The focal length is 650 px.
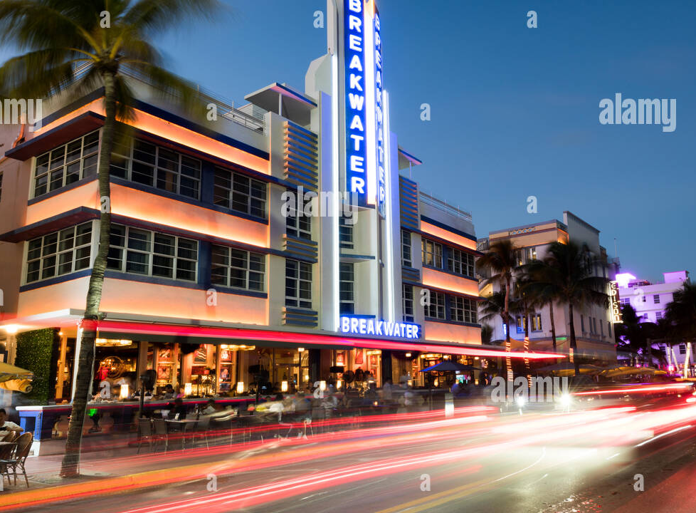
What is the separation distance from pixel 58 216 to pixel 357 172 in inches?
661

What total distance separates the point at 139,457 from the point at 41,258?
1172 cm

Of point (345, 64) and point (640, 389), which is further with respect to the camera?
point (640, 389)

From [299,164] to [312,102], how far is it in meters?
4.22

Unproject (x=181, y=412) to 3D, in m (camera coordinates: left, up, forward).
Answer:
(5.48, -5.12, 21.35)

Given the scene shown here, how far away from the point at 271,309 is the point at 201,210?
577 cm

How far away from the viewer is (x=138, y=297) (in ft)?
79.8

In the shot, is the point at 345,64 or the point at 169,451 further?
the point at 345,64

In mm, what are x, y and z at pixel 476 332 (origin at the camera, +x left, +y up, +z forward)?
(-9203, -5431, 47404)

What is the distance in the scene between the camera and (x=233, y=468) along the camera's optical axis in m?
14.7

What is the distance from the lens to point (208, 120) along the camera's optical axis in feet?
91.4

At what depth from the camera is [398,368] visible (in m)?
41.3

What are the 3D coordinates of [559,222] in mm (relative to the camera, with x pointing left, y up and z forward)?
(-23337, 3774, 73148)

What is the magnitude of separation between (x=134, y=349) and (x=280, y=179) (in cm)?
1066

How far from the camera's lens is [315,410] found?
23.9m

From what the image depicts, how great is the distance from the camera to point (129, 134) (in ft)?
58.6

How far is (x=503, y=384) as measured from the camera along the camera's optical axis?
44.2m

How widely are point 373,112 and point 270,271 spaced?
12.0 meters

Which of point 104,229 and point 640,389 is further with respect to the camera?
point 640,389

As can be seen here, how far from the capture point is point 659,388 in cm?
5382

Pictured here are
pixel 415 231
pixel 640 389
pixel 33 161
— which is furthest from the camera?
pixel 640 389

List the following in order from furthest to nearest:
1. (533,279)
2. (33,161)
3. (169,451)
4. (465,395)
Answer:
(533,279)
(465,395)
(33,161)
(169,451)

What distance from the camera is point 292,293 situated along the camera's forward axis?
31.8 m
